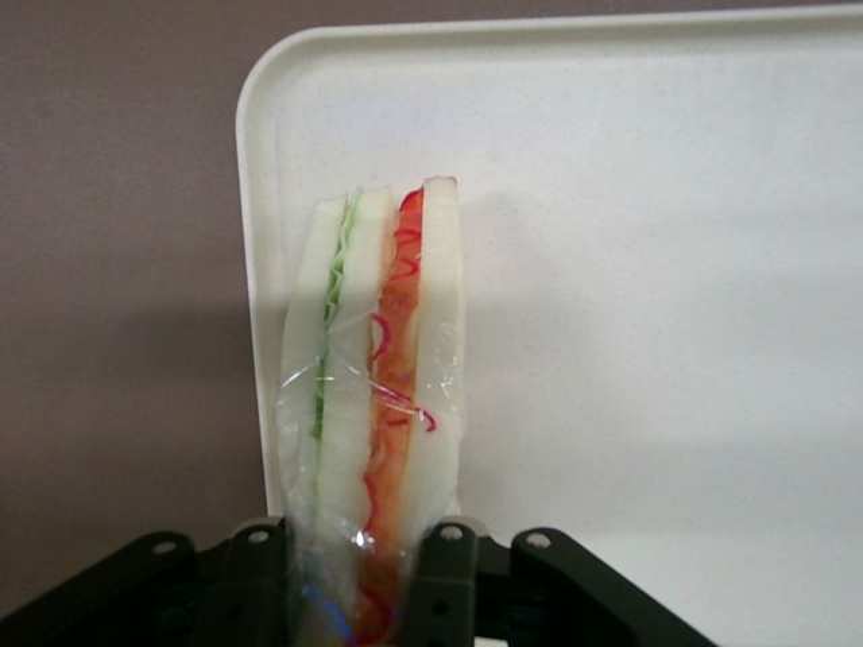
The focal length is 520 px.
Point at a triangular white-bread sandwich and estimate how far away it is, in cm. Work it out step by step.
Position in the image: (372, 391)
Opposite edges: (278, 411), (463, 411)
Size in the image = 463 − 278 = 185 px
True size ≈ 5.5 cm
Distance = focal length × true size / size in the image = 520 × 5.5 / 185 = 15.5 cm
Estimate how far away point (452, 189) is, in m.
0.183
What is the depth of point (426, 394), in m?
0.152
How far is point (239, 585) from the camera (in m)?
0.096
